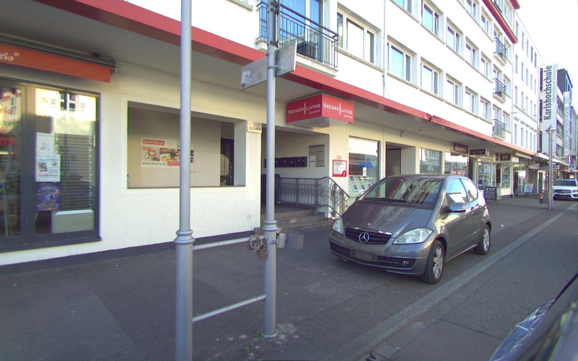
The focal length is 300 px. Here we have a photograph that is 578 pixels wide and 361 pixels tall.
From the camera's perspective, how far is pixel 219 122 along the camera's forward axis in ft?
28.8

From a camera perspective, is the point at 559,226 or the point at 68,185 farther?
the point at 559,226

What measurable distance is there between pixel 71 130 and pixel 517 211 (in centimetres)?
1675

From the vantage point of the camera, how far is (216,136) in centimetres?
1050

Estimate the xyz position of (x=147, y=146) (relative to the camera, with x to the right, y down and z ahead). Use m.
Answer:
(-3.44, -0.75, 7.44)

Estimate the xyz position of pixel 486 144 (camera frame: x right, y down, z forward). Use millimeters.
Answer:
(11929, -1885, 17751)

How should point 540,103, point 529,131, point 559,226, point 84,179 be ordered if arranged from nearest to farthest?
point 84,179, point 559,226, point 529,131, point 540,103

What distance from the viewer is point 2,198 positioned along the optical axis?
183 inches

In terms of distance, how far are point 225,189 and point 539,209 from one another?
16.2 meters

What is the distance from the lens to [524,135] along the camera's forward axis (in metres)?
28.7

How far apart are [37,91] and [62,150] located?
91 cm

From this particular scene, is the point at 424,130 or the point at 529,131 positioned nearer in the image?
the point at 424,130

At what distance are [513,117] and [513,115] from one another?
278 millimetres

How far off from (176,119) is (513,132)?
2800cm

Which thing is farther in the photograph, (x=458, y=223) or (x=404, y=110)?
(x=404, y=110)

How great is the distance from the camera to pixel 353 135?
992cm

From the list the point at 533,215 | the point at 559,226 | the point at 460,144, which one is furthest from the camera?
the point at 460,144

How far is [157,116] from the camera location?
762cm

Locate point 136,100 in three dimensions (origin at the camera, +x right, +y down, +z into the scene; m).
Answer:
(-2.66, -1.32, 5.36)

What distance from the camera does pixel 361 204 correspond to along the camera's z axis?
206 inches

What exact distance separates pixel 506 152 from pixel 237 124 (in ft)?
73.1

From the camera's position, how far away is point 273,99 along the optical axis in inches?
109

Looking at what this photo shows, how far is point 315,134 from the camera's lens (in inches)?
372
